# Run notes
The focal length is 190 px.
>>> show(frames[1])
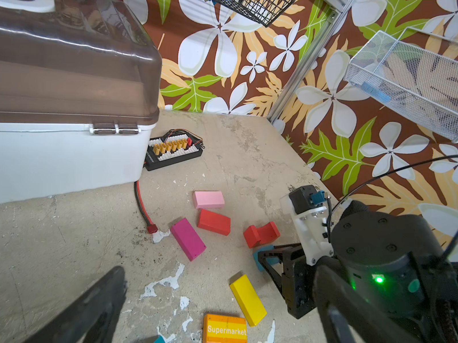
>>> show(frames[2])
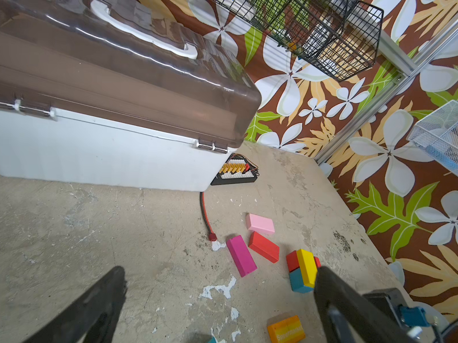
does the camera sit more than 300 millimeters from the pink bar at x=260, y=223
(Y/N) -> Y
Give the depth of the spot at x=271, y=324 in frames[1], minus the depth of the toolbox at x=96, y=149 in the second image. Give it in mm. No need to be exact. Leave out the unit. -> 56
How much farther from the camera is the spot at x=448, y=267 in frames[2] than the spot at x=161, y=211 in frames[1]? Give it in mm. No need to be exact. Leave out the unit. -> 200
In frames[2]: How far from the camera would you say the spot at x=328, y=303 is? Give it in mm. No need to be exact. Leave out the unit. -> 86
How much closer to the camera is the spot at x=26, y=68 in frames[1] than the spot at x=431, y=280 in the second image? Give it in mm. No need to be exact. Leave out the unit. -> 399
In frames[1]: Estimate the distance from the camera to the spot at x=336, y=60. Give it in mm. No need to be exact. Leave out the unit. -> 646
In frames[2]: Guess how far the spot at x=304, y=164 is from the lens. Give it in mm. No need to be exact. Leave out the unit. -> 742
